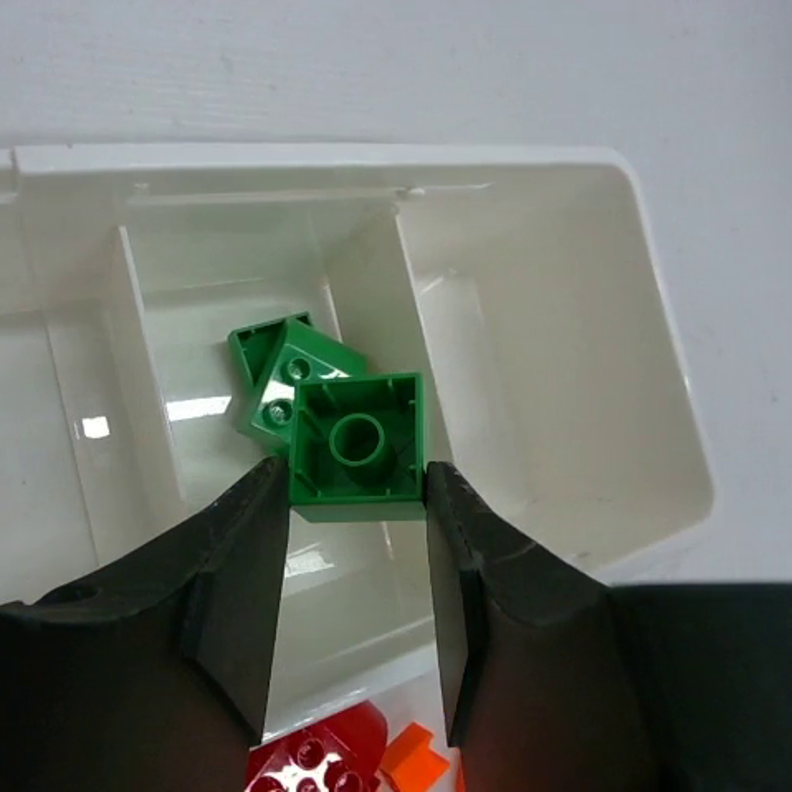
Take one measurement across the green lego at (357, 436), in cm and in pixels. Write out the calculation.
Real span ≈ 3.4 cm
Edges: (357, 377), (357, 520)
Span in pixels = 520 - 377 = 143 px
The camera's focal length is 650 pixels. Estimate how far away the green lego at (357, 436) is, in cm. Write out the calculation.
Depth = focal length · real span / span in pixels = 650 · 3.4 / 143 = 15.5 cm
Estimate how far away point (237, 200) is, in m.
0.181
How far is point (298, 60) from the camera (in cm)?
28.6
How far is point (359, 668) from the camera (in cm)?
16.4
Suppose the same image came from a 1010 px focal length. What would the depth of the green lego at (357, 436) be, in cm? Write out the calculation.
Depth = focal length · real span / span in pixels = 1010 · 3.4 / 143 = 24.0 cm
